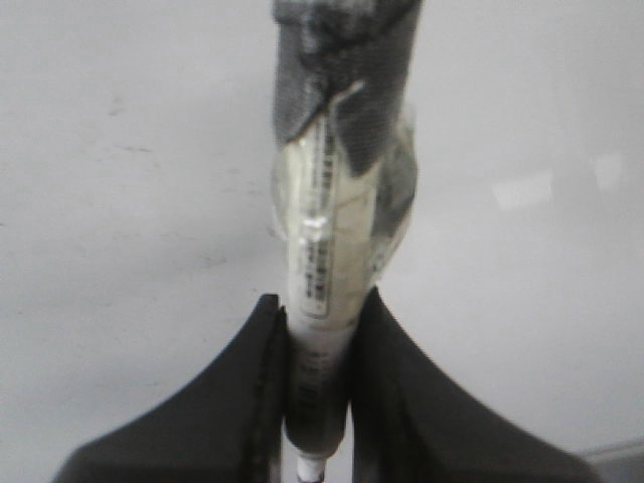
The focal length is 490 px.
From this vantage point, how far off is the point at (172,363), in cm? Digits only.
21.9

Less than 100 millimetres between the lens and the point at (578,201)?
No.

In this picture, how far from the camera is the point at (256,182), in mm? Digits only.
167

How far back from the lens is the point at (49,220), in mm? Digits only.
170

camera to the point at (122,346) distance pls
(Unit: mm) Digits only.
210

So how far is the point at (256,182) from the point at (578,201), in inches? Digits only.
4.6

